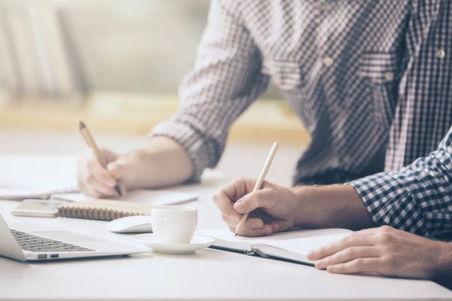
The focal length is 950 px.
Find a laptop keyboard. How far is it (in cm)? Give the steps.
Location: (44, 244)
Opposite edges: (14, 238), (93, 250)
Size in pixels = sqrt((93 - 14)^2 + (250 - 238)^2) = 80 px
True size ≈ 10.8 cm
Distance from the camera = focal length * true size / size in pixels = 950 * 10.8 / 80 = 128.2 cm
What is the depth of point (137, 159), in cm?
188.1
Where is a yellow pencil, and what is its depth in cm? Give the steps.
Location: (260, 180)
Opposite edges: (236, 235), (277, 142)
Size in pixels = sqrt((277 - 236)^2 + (235 - 142)^2) = 102 px
True size ≈ 15.4 cm
Distance from the camera = focal length * true size / size in pixels = 950 * 15.4 / 102 = 143.4 cm
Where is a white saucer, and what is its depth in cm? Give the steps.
Location: (175, 247)
Opposite edges: (135, 238), (211, 244)
Size in pixels = sqrt((211 - 135)^2 + (244 - 238)^2) = 76 px
True size ≈ 10.5 cm
Distance from the camera = focal length * true size / size in pixels = 950 * 10.5 / 76 = 131.2 cm
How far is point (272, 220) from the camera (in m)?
1.457
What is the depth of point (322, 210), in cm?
148.1
